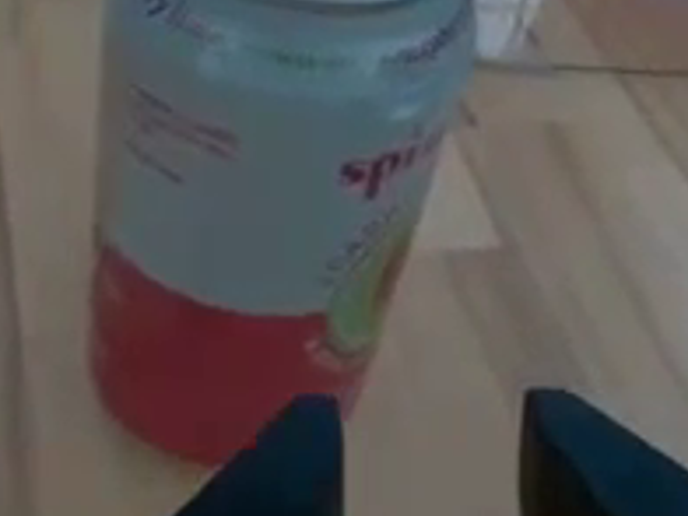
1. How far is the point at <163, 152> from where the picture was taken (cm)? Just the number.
19.7
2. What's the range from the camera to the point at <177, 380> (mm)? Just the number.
237
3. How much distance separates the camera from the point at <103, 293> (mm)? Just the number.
238
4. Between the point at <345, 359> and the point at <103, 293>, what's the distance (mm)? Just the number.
52
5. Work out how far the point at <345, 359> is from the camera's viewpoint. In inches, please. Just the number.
9.4
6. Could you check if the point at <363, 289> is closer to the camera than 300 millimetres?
yes
